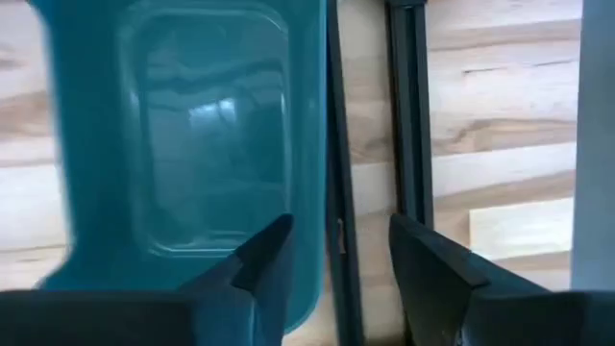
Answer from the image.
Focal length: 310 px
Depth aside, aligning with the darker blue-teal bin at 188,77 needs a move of eighty-eight millimetres to the left and forty-five millimetres up.
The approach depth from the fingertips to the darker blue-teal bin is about one hundred thirteen millimetres.
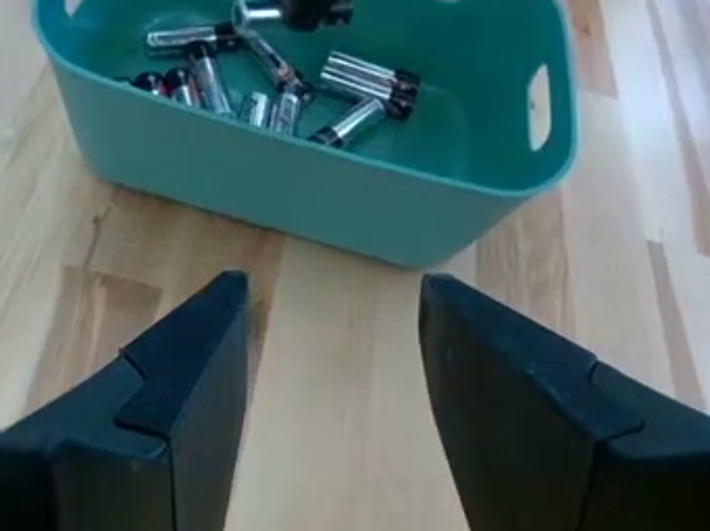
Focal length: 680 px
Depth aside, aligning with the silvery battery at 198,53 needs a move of forty-nine millimetres to the left and eight millimetres up.
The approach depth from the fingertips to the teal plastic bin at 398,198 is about one hundred thirty-four millimetres.
